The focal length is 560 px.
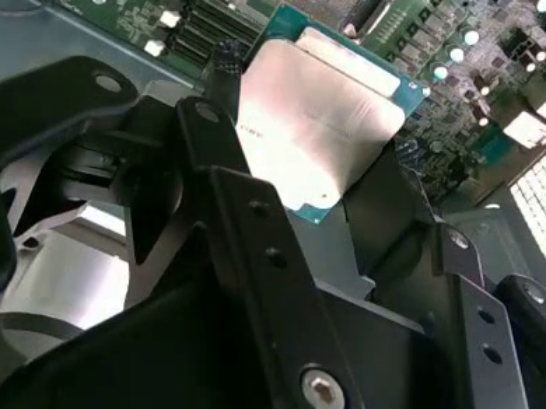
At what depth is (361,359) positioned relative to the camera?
0.080 metres

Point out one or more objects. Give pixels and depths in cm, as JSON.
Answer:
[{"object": "cpu", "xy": [314, 128], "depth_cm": 14.3}]

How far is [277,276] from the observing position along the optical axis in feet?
0.252

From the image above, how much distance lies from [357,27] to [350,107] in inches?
7.57

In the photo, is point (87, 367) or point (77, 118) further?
point (77, 118)

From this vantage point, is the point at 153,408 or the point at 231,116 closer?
the point at 153,408

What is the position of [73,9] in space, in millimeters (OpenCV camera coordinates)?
(-116, -113, 311)

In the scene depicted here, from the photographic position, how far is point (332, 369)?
0.222ft

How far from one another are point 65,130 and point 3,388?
44mm

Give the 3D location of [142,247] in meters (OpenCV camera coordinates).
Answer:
(-0.024, 0.008, 0.104)

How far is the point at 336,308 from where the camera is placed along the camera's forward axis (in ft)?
0.286

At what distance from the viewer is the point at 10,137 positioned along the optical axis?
3.19 inches

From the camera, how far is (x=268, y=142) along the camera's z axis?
0.478 ft

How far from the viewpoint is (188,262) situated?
9.0cm

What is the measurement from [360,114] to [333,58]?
16 mm

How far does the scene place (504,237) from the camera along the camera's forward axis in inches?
12.55

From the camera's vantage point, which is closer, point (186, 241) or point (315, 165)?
point (186, 241)
